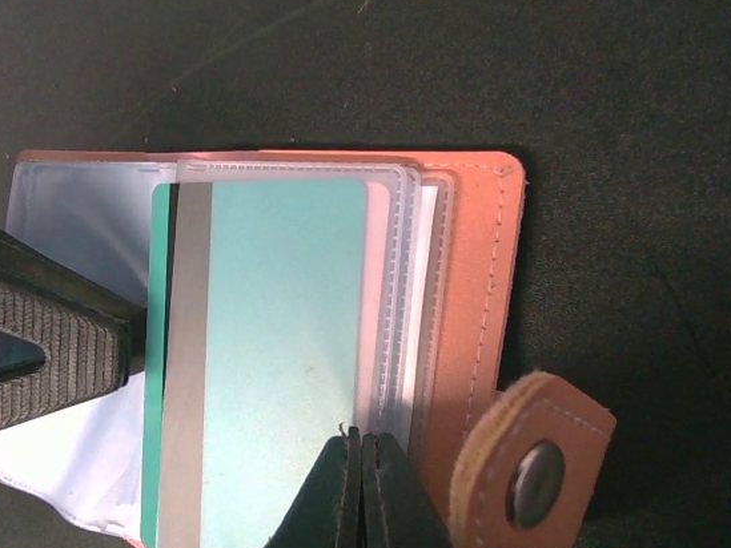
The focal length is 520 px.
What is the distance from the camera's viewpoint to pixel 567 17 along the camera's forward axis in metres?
0.09

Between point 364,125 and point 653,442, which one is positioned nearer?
point 653,442

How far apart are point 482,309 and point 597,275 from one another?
0.062 ft

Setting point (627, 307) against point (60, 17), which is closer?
point (627, 307)

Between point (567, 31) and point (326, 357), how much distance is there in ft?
0.23

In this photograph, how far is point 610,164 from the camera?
85 millimetres

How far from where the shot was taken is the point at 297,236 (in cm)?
10.1

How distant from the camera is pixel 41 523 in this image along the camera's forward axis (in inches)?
6.34

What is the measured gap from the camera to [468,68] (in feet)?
0.32

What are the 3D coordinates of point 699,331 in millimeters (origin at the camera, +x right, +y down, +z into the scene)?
(49, 9, 78)

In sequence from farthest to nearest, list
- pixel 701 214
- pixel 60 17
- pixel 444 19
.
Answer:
pixel 60 17 > pixel 444 19 > pixel 701 214

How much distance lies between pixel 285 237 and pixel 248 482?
51 millimetres

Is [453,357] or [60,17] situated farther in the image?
[60,17]

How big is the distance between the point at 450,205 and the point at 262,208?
0.124 ft

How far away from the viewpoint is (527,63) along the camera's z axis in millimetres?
92

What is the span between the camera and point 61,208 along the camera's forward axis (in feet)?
0.47

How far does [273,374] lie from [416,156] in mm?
51

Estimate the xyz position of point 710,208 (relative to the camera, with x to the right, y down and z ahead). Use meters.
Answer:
(0.051, -0.010, 0.078)

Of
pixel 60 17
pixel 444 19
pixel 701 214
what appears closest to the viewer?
pixel 701 214

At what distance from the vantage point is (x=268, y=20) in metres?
0.12

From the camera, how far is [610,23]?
86mm

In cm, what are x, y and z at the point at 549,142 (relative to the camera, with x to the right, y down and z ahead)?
(3.1, -2.2, 8.9)

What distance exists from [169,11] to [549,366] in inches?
5.19
